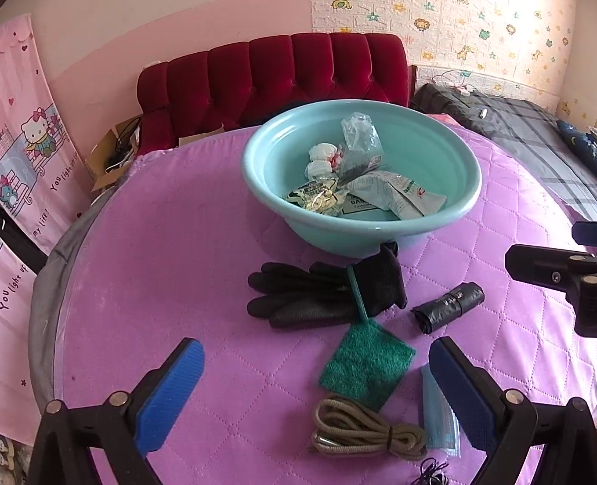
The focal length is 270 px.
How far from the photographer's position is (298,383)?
219 mm

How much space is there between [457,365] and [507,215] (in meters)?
0.35

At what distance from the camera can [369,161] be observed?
13.05 inches

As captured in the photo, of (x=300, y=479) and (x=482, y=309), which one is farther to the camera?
(x=482, y=309)

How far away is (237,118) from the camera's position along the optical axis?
1.08 metres

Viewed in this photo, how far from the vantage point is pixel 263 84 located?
40.02 inches

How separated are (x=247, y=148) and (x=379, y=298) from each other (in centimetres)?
21.2

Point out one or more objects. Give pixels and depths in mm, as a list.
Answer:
- basin (275,204): 227 mm

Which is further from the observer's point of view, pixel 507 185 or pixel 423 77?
pixel 423 77

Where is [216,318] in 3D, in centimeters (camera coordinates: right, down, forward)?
(-8.7, 7.8, 26.6)

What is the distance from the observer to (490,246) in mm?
284

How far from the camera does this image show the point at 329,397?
0.20 metres

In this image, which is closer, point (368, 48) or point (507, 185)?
point (507, 185)

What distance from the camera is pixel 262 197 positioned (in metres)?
0.23

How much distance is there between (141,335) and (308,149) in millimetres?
328

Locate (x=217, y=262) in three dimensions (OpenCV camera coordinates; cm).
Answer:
(-9.6, 2.3, 31.0)

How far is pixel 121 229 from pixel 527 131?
1.71m

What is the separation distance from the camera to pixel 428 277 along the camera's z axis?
0.27m
